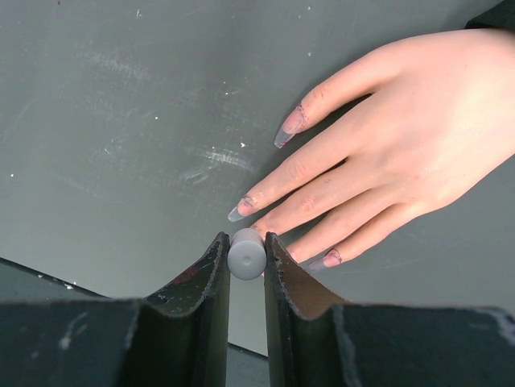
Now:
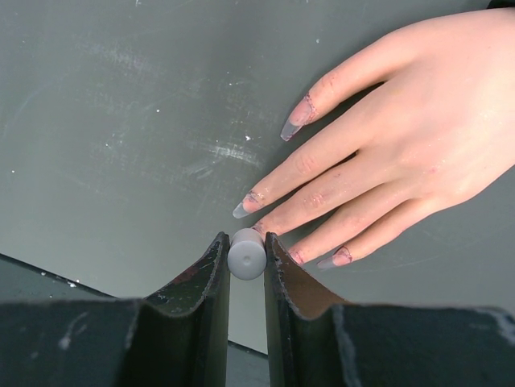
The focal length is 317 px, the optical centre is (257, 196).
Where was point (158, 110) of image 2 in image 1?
[156, 118]
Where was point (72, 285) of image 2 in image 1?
[69, 287]
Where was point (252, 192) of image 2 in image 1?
[247, 196]
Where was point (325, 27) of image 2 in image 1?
[316, 41]
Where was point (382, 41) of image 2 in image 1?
[369, 56]
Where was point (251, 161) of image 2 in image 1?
[246, 167]
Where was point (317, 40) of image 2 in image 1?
[309, 54]
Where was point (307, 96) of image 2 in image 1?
[300, 106]
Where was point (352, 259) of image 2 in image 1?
[341, 260]
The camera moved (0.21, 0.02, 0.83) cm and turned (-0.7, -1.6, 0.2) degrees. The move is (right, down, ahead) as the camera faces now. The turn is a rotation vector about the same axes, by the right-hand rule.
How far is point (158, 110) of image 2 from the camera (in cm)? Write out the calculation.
Same point in image 1: (156, 118)
Lens distortion: small
With the camera's turn undone = (156, 118) rotated by (0.7, 1.6, -0.2) degrees = (165, 115)
Disparity in x = 165 − 158 = 7 px, too small to triangulate
Estimated depth ≈ 18.4 cm
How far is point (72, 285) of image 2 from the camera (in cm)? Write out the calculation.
Same point in image 1: (69, 287)
Lens distortion: small
With the camera's turn undone = (69, 287) rotated by (0.7, 1.6, -0.2) degrees = (82, 282)
Disparity in x = 82 − 72 = 10 px
Pixels from centre = 82 − 257 = -175 px
Depth = (focal length × move right − pixels from centre × move ahead) ÷ disparity = (317 × 0.21 − (-175) × 0.83) ÷ 10 = (66.57 − (-145.25)) ÷ 10 = 211.82 ÷ 10 = 21.2 cm
